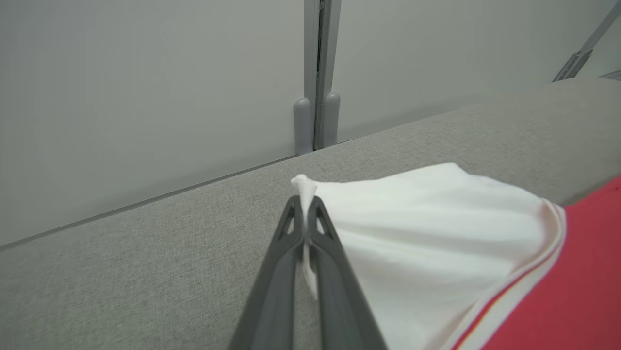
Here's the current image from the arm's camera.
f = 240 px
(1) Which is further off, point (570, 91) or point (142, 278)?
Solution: point (570, 91)
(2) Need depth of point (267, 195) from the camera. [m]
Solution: 0.215
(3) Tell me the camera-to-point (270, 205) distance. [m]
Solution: 0.206
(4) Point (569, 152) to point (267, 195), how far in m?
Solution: 0.336
